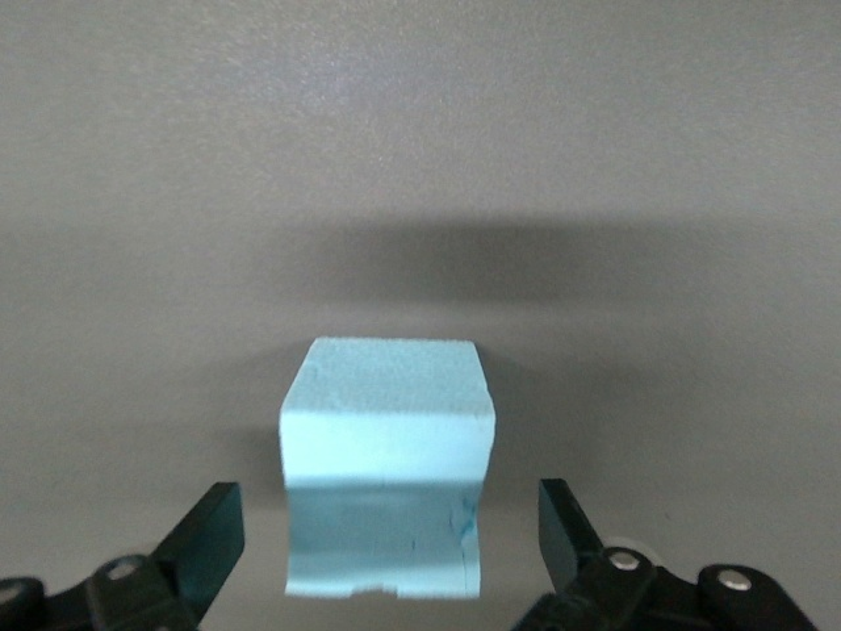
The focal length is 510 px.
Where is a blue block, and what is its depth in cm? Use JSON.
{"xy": [386, 420], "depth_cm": 12.9}
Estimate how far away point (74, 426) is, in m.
0.193
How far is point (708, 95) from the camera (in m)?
0.163
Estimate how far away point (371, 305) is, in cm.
18.1
